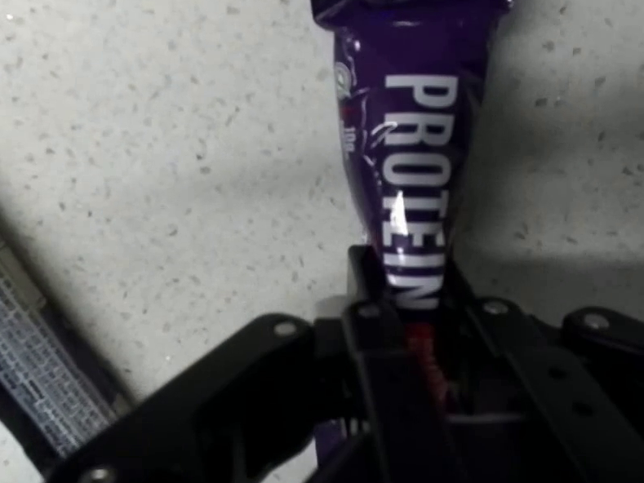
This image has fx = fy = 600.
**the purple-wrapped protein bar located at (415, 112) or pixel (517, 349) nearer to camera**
Pixel (517, 349)

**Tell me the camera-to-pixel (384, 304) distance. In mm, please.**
Approximately 128 mm

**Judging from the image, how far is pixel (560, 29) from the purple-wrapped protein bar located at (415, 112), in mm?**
Approximately 64 mm

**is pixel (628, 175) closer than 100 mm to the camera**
No

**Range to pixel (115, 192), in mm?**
Approximately 186 mm

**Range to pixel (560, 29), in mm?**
Approximately 167 mm

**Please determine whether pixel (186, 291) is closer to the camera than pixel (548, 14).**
No

